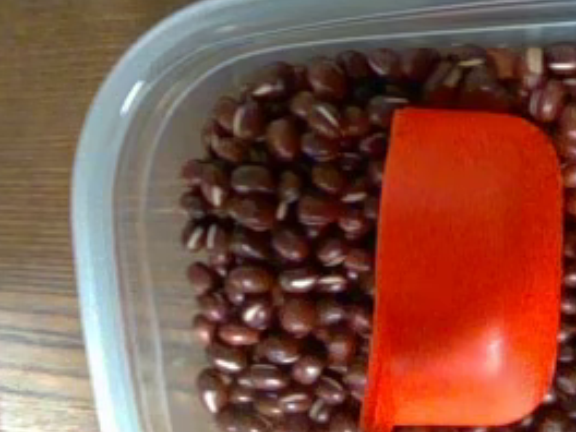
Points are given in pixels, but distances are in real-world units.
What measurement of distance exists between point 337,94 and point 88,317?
0.062 metres

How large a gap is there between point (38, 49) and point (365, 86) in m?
0.132

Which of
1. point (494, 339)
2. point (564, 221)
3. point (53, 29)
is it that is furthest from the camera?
point (53, 29)

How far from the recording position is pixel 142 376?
14.1cm

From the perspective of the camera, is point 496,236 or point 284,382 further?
point 284,382

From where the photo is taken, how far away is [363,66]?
13.2 cm

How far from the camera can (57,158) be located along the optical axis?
0.230 metres

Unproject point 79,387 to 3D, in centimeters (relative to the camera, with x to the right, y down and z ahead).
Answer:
(-6.8, 5.7, 24.2)

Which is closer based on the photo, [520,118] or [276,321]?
[520,118]

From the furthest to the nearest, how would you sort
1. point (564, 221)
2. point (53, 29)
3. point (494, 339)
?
point (53, 29)
point (564, 221)
point (494, 339)

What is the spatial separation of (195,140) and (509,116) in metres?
0.060

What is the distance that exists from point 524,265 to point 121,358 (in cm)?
7.7

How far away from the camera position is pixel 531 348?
113 mm

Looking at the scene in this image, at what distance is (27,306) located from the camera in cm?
24.5

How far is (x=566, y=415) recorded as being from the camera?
142 mm

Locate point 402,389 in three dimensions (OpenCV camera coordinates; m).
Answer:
(0.019, 0.028, 0.112)

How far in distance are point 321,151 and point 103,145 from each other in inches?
1.54

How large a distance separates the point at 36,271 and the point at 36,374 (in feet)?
0.118

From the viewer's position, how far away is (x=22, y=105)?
23.2 centimetres

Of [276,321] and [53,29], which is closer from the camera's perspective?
[276,321]

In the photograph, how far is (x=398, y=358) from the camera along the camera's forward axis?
0.112 metres

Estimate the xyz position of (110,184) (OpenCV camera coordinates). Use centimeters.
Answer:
(-3.1, -0.6, 13.2)

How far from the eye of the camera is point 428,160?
0.384 ft
